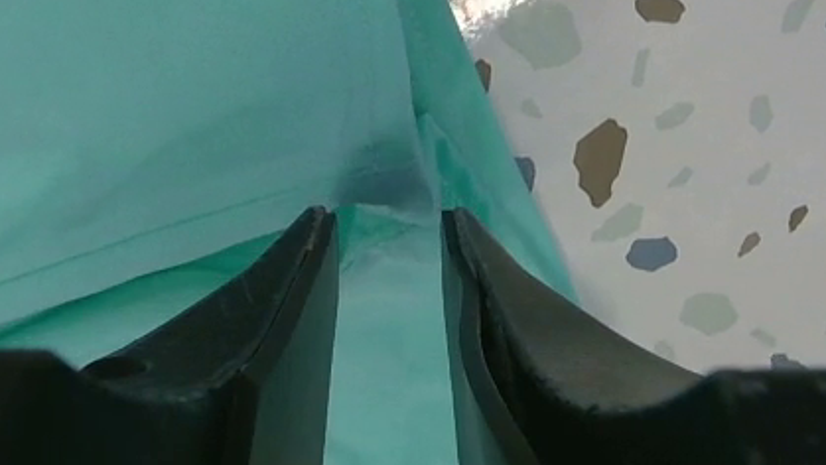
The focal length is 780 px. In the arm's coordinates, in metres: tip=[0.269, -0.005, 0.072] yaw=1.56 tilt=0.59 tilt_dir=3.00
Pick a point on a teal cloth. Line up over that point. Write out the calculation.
Teal cloth: pixel (69, 52)
Going straight down, the gripper lands at: (371, 137)
Gap right in the image ≈ -0.074 m
Gap up in the image ≈ 0.025 m
Image right, in the arm's axes = (cos(yaw), sin(yaw)) = (cos(1.56), sin(1.56)) = (0.011, 1.000)
Image up, in the arm's axes = (-sin(yaw), cos(yaw)) = (-1.000, 0.011)
Move = gap right × image right + gap up × image up = -0.074 × (0.011, 1.000) + 0.025 × (-1.000, 0.011) = (-0.026, -0.074) m
Target = tip + move = (0.269, -0.005) + (-0.026, -0.074) = (0.243, -0.079) m
Distance to move = √((-0.026)² + (-0.074)²) = 0.078 m
Lined up before the move (within 0.02 m)? 0.078 ≥ 0.02, so no
